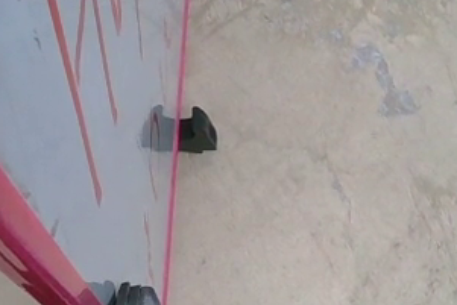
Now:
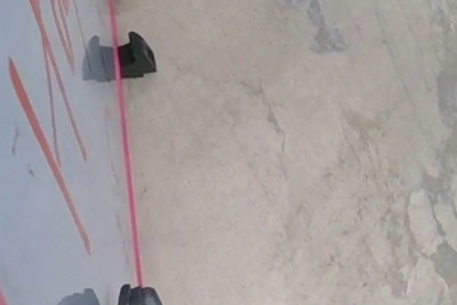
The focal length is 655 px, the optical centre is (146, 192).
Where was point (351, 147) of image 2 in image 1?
[422, 216]
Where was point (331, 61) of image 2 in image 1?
[400, 124]
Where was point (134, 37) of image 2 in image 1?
[197, 112]
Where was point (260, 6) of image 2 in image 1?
[325, 69]
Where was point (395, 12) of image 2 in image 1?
out of view
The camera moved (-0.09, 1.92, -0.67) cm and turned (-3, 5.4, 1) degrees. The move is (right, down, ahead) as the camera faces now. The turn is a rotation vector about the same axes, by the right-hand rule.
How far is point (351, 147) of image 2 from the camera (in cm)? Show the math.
Match in image 1: (422, 216)
Lens distortion: small
With the camera's turn undone = (422, 216) rotated by (3, -5.4, -1) degrees = (352, 177)
Parallax in y = 177 - 147 = 30 px
Pixels from centre = 177 - 192 = -15 px
Depth = (focal length * move down - pixels from centre * move ahead) / parallax = (655 * 1.92 - (-15) * (-0.67)) / 30 = (1257.6 - 10.05) / 30 = 1247.55 / 30 = 41.6 cm
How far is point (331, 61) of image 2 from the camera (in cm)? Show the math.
Match in image 1: (400, 124)
Lens distortion: small
With the camera's turn undone = (400, 124) rotated by (3, -5.4, -1) degrees = (331, 88)
Parallax in y = 88 - 61 = 27 px
Pixels from centre = 88 - 192 = -104 px
Depth = (focal length * move down - pixels from centre * move ahead) / parallax = (655 * 1.92 - (-104) * (-0.67)) / 27 = (1257.6 - 69.68) / 27 = 1187.92 / 27 = 44.0 cm
